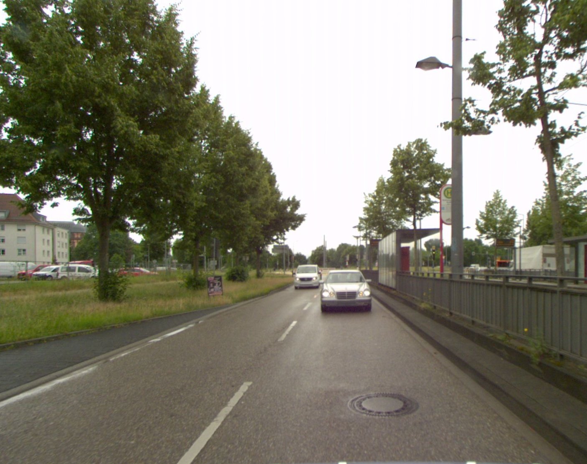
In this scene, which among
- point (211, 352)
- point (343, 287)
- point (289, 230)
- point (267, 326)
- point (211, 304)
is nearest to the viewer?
point (211, 352)

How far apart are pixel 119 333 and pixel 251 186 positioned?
15261mm

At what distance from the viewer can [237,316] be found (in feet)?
44.2

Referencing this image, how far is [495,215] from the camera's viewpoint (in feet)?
109

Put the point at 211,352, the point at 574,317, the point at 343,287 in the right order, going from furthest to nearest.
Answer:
the point at 343,287
the point at 211,352
the point at 574,317

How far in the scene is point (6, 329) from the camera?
966 centimetres

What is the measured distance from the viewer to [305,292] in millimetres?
25492

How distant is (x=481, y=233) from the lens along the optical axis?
34.0 meters

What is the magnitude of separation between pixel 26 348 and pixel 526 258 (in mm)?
39775

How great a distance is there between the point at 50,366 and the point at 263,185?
2197 cm

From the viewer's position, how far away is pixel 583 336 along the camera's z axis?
11.0ft

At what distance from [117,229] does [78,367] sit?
1460cm

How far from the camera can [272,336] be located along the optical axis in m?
9.35

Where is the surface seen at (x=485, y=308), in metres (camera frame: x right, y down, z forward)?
(3.22, 1.27, 5.91)

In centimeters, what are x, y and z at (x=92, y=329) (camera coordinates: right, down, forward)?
(-489, 246, 998)

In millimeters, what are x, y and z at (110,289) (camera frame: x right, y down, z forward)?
(-6908, 2294, 15613)

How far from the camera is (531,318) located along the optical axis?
4.36 m

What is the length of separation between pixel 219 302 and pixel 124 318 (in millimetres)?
5072

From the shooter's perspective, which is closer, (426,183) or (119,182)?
(426,183)

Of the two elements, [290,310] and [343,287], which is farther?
[290,310]

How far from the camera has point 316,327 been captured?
34.0 feet

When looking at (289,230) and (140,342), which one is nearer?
(140,342)

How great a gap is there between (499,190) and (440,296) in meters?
29.6
